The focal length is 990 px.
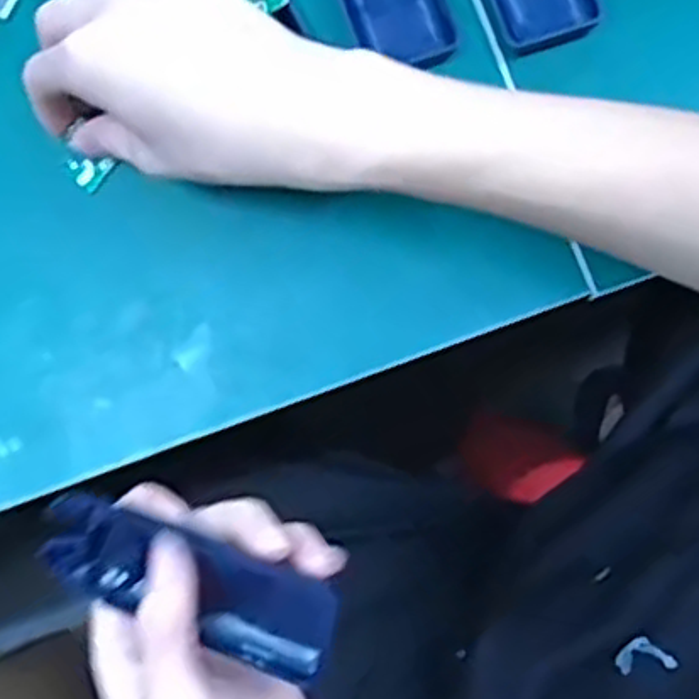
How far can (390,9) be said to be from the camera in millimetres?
432

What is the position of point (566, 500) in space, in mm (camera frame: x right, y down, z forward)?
(125, 86, 579)

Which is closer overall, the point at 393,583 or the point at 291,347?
the point at 291,347

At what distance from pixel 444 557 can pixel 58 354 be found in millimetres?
261

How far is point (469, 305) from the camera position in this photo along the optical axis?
439mm

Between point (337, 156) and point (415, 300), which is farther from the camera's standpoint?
point (415, 300)

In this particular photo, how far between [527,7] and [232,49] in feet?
0.491

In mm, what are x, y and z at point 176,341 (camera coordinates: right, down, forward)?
(-74, -4, 437)

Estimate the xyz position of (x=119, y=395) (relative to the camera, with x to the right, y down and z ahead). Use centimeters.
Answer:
(-9.9, 1.9, 43.9)

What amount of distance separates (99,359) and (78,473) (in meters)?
0.049

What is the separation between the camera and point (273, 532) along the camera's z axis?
34.2cm

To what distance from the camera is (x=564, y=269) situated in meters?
0.427

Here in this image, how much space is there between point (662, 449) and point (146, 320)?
0.995ft

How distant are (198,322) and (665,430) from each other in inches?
11.46

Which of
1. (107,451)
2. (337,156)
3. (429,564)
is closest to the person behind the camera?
(337,156)

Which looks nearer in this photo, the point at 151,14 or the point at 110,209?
the point at 151,14

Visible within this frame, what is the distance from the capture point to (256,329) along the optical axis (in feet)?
1.432

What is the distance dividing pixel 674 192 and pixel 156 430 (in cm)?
23.4

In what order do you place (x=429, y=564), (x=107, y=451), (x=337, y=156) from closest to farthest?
(x=337, y=156) → (x=107, y=451) → (x=429, y=564)

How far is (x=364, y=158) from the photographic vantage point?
1.126 feet

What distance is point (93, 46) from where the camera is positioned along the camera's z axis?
35.9 centimetres

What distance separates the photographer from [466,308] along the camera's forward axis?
0.439 meters

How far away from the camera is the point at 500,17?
432 millimetres
